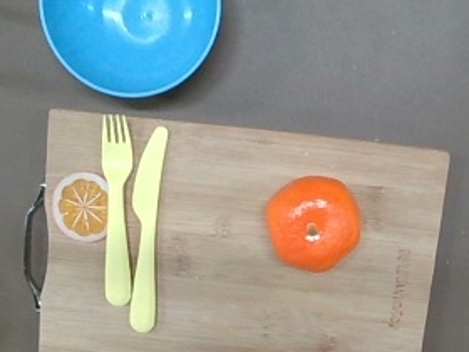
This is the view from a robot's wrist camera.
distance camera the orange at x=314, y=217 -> 478 millimetres.
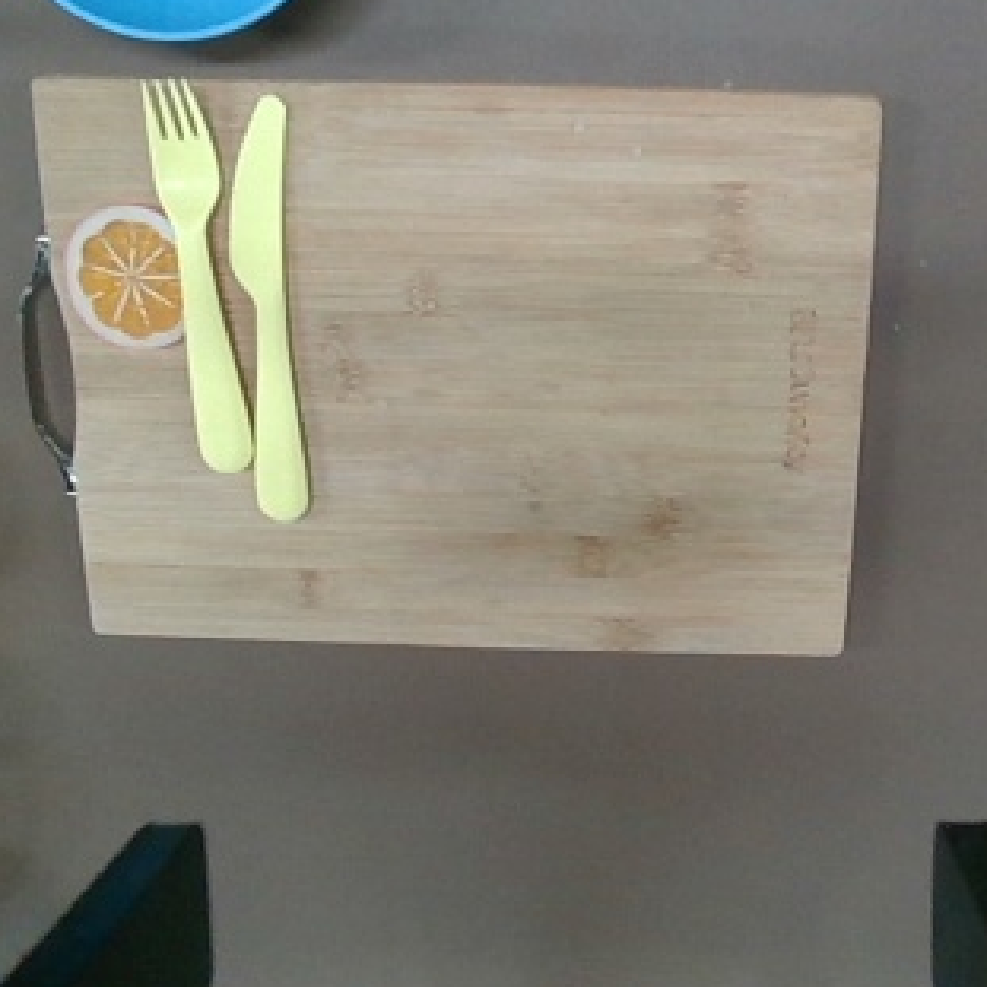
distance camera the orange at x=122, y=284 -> 488 millimetres.
